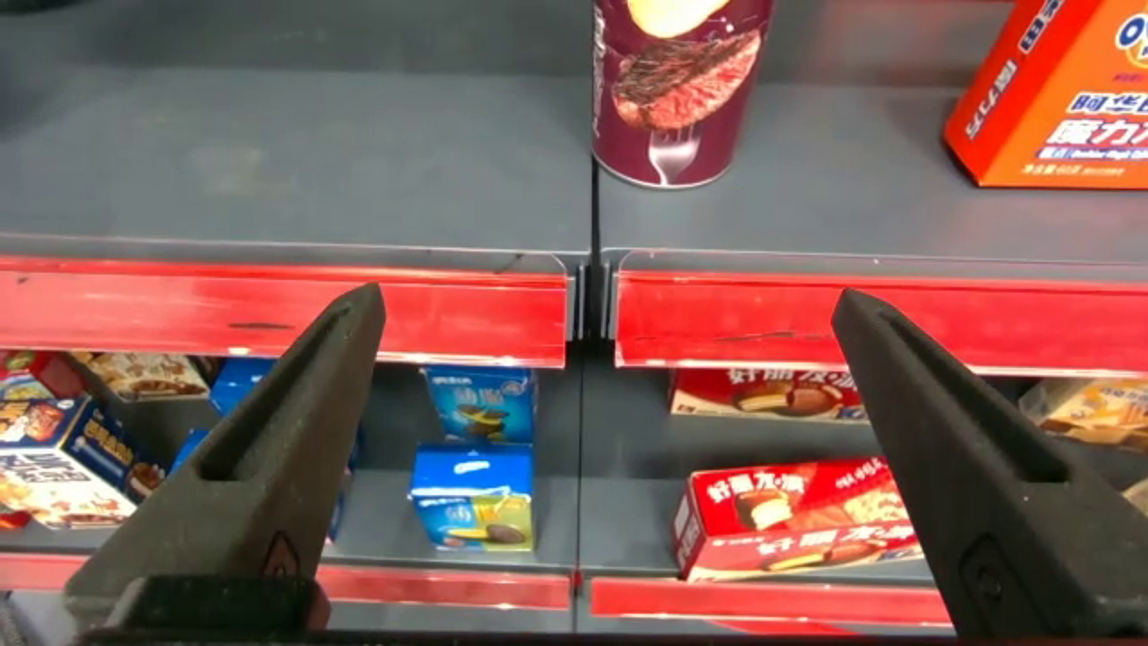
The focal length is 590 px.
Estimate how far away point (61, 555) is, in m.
0.542
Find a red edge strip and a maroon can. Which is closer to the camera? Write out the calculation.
Red edge strip: at (504, 591), depth ≈ 53.1 cm
Maroon can: at (675, 45), depth ≈ 20.4 cm
Compare the depths: 20.4 < 53.1
Answer: maroon can
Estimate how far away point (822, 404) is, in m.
0.590
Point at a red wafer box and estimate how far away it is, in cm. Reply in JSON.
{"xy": [779, 519], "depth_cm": 44.0}
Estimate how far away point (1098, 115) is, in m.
0.223
